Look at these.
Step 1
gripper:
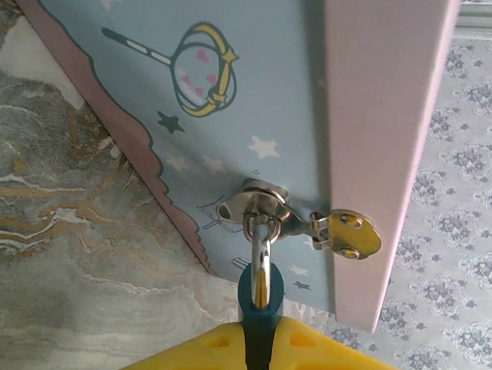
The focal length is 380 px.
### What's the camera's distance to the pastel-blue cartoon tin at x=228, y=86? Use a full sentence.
The range from the camera to the pastel-blue cartoon tin at x=228, y=86 is 66mm.

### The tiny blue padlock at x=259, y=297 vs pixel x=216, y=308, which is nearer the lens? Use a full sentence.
Of pixel x=216, y=308 and the tiny blue padlock at x=259, y=297, the one nearer the lens is the tiny blue padlock at x=259, y=297.

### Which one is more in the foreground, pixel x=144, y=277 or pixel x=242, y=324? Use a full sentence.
Of pixel x=144, y=277 and pixel x=242, y=324, nearest the camera position is pixel x=242, y=324.

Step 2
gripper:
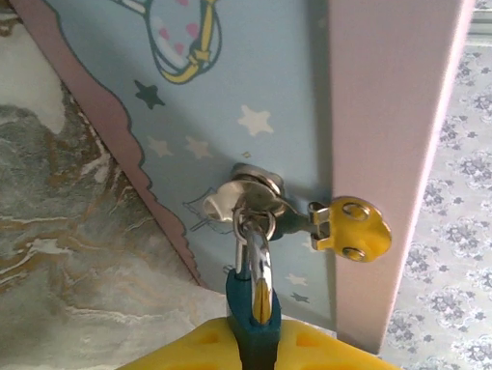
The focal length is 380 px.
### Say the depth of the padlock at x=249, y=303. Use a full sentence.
The camera depth at the padlock at x=249, y=303 is 78mm.

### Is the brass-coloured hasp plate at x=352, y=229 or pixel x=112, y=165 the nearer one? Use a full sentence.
Weighing the brass-coloured hasp plate at x=352, y=229 against pixel x=112, y=165 for camera distance, the nearer is the brass-coloured hasp plate at x=352, y=229.

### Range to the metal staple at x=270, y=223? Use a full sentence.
The metal staple at x=270, y=223 has a depth from the camera of 79mm.

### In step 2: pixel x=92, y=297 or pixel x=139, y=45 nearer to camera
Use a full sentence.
Between pixel x=139, y=45 and pixel x=92, y=297, the nearer to the camera turns out to be pixel x=139, y=45.

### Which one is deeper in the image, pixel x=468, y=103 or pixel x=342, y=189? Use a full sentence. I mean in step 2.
Of pixel x=342, y=189 and pixel x=468, y=103, the camera is farther from pixel x=468, y=103.

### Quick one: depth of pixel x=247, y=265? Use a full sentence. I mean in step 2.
Seen from the camera, pixel x=247, y=265 lies at a depth of 80mm.

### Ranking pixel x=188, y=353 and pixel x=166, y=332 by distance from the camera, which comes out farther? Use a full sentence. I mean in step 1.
As for pixel x=188, y=353 and pixel x=166, y=332, the farther away is pixel x=166, y=332.

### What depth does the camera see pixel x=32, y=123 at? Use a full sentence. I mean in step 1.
Looking through the camera, pixel x=32, y=123 is about 81mm away.

